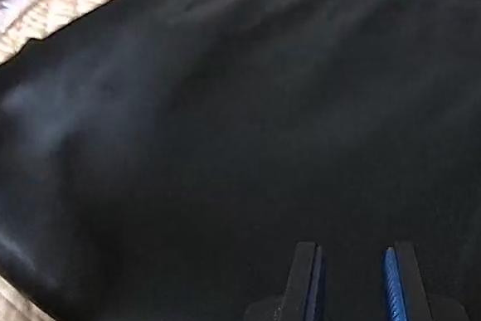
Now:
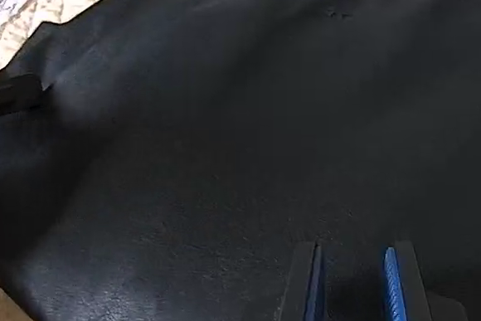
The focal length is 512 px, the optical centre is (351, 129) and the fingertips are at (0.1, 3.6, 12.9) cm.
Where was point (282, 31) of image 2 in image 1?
[240, 45]
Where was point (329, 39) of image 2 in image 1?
[282, 51]
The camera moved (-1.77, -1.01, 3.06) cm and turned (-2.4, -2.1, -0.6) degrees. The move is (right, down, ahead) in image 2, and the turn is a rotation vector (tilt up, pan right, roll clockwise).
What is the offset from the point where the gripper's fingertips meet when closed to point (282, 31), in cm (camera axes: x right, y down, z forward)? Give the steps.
Match in image 1: (240, 45)
Lens distortion: too large to triangulate
Depth by eye ≈ 22.7 cm
Right of the camera ≈ -3.1 cm
Down from the camera ≈ -4.5 cm
From the fingertips = (right, down, depth) − fingertips = (-3.1, -4.5, 22.7) − (0.1, 3.6, 12.9) = (-3.2, -8.1, 9.8) cm
If I closed now, would that point be between the fingertips? no
